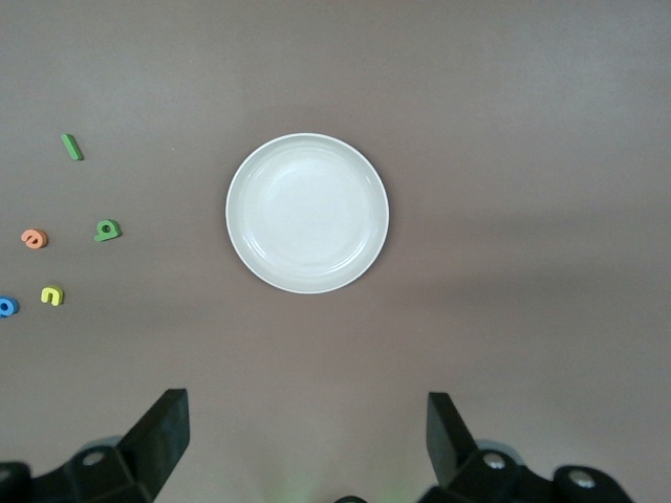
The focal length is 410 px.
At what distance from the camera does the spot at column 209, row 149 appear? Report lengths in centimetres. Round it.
about 50 centimetres

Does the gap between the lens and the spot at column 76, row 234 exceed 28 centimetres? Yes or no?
yes

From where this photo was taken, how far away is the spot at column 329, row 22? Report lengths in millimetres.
about 460 millimetres

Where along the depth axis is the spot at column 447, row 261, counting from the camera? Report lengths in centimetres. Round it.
about 53 centimetres

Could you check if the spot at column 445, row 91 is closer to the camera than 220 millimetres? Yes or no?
no

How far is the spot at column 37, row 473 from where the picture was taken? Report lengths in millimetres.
about 630 millimetres

